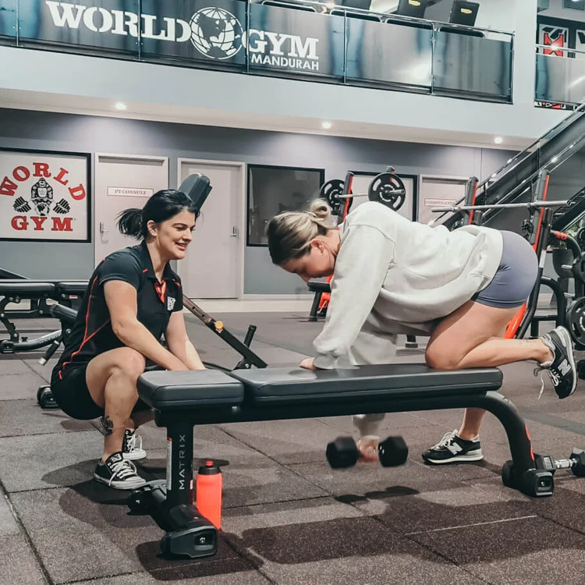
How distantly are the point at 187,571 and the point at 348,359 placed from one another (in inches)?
29.8

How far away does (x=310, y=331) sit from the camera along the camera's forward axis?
7137mm

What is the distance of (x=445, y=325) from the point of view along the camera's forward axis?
2250mm

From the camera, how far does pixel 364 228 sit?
2.02 metres

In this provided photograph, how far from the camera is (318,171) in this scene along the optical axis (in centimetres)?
1010

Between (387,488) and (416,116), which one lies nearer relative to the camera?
(387,488)

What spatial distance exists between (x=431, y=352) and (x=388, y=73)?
7677 mm

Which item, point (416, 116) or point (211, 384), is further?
point (416, 116)

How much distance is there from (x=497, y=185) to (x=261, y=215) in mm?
3277

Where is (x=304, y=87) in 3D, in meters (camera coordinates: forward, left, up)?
(8.83, -0.15, 2.58)

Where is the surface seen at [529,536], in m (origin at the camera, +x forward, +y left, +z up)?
(1.95, -0.66, -0.68)

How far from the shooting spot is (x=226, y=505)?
7.17 ft

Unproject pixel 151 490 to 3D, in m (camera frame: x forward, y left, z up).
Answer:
(2.03, 0.41, -0.57)

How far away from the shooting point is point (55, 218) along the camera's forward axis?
29.1 ft

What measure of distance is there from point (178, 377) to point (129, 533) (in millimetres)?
484

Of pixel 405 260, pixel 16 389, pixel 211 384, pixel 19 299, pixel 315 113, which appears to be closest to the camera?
pixel 211 384

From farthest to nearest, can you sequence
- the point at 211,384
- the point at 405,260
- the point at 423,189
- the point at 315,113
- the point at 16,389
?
the point at 423,189 > the point at 315,113 > the point at 16,389 > the point at 405,260 > the point at 211,384

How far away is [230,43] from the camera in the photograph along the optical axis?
8.44m

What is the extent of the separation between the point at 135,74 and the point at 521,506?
23.4 feet

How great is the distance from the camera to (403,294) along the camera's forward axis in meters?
2.12

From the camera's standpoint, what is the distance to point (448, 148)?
1080cm

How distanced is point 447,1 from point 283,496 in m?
12.1

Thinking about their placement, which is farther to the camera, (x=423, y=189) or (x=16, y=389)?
(x=423, y=189)
